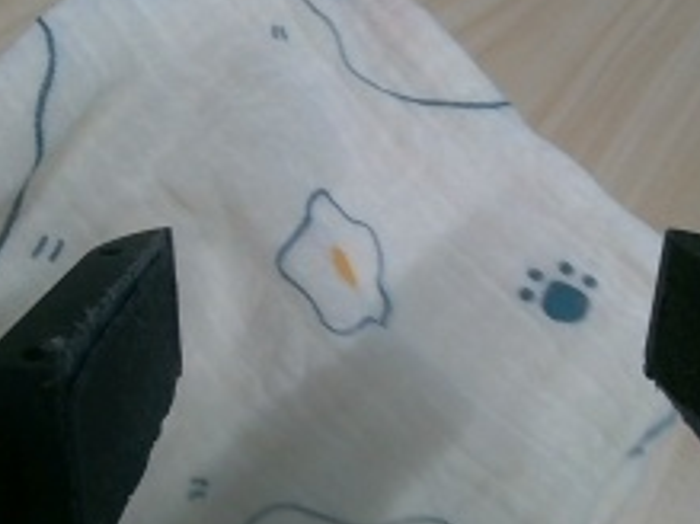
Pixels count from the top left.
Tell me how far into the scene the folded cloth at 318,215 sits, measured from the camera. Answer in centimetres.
The folded cloth at 318,215 sits about 14.3cm away.
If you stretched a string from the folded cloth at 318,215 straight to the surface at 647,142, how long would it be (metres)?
Estimated: 0.110m.
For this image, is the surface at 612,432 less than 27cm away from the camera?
yes
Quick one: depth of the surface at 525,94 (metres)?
0.192m, roughly.
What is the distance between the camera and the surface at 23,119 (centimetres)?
I'd estimate 13.0cm.
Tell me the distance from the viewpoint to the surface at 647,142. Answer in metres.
Depth: 0.197m.
